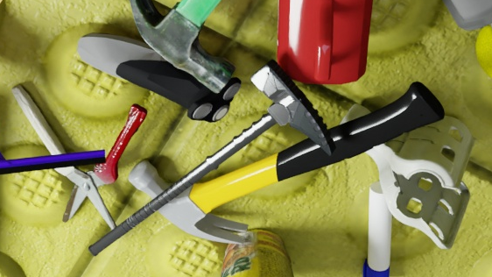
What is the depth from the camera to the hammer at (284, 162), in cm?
75.8
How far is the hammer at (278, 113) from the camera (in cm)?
78.2
